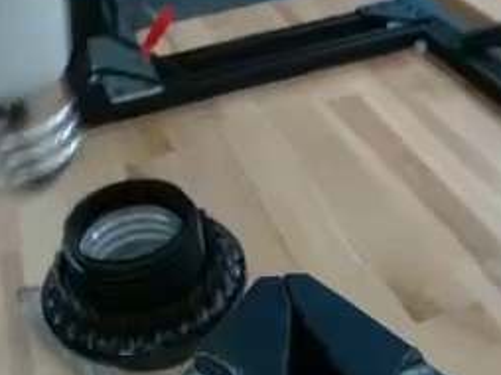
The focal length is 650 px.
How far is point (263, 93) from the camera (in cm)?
63.2
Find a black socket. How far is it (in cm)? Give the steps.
Position in the image: (143, 267)
Edge pixels: (74, 349), (197, 208)
Apparent span = √((197 - 74)² + (349 - 208)²) = 187 px
Actual span ≈ 4.6 cm
Distance = focal length × actual span / apparent span = 650 × 4.6 / 187 = 16.0 cm
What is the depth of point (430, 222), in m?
0.472
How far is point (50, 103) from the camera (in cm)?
12.9
